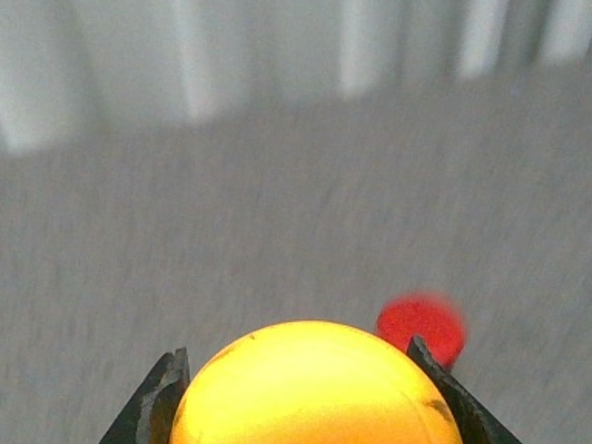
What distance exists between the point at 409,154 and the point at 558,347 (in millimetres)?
189

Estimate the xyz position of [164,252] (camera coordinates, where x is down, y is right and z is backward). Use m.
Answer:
(0.020, -0.090, -0.412)

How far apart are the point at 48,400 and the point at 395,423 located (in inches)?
11.93

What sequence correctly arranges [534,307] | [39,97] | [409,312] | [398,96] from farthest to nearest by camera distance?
1. [398,96]
2. [39,97]
3. [534,307]
4. [409,312]

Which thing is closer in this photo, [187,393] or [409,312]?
[187,393]

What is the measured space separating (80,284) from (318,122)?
24.2cm

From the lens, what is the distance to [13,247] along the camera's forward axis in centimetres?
42.0

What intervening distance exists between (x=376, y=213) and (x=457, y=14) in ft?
0.737

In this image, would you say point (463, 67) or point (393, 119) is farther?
point (463, 67)

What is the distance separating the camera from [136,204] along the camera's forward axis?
0.452 metres

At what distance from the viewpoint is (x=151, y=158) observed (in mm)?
496

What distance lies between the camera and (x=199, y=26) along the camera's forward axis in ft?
1.605

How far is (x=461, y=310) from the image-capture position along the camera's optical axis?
0.370 meters

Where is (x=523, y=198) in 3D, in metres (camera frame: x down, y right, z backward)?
(-0.016, 0.156, -0.444)

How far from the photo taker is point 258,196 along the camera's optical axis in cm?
45.5

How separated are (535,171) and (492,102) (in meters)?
0.096

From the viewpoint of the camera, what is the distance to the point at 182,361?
0.090 m

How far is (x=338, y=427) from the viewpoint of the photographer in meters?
0.074

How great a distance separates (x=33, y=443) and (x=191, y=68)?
0.320 metres

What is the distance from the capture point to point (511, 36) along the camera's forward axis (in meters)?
0.581

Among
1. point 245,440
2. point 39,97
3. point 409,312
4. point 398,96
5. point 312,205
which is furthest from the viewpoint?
point 398,96

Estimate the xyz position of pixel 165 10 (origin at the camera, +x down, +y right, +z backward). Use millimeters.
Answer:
(-166, -102, -476)

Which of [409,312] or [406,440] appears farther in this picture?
[409,312]
